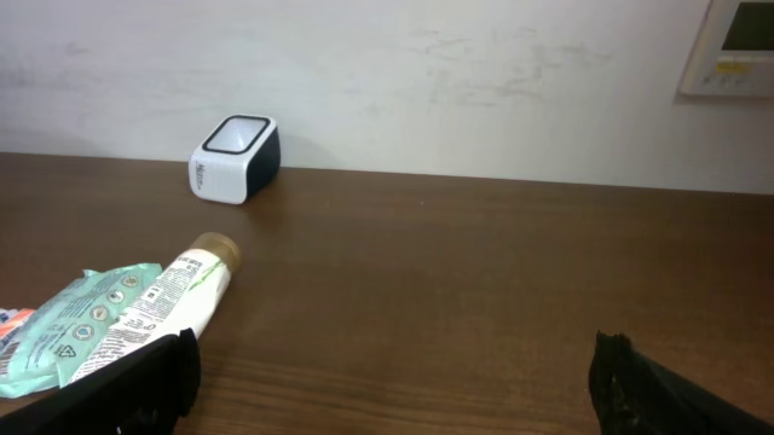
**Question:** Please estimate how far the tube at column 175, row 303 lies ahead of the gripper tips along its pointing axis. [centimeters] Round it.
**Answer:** 18

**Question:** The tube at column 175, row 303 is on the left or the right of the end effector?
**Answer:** left

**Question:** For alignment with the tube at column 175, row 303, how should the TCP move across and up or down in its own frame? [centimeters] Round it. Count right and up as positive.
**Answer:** (-16, -12)

